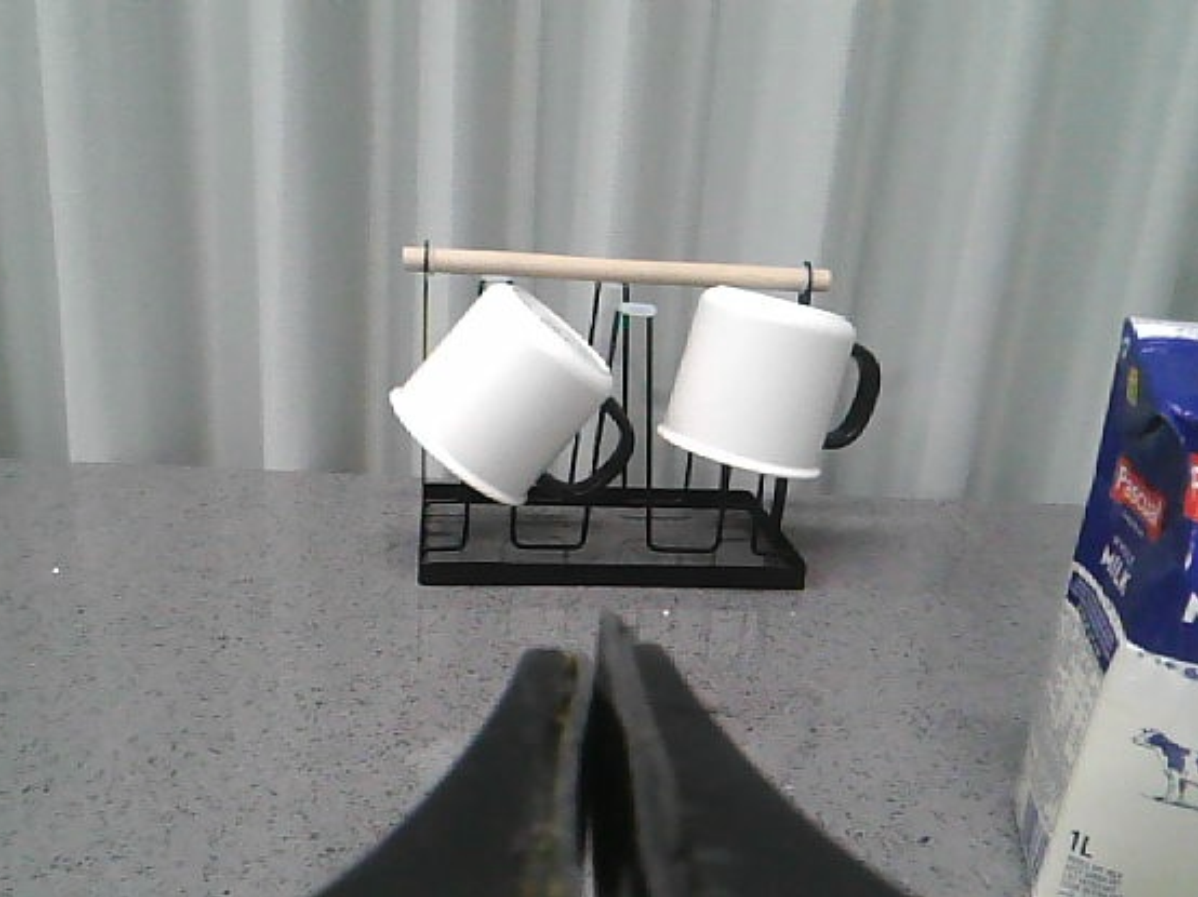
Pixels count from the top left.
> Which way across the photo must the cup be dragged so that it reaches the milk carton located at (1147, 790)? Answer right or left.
right
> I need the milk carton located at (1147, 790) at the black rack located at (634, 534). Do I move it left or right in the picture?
left
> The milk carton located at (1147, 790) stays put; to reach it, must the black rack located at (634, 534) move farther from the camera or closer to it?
closer
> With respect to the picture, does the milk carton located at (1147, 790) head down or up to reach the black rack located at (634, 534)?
up
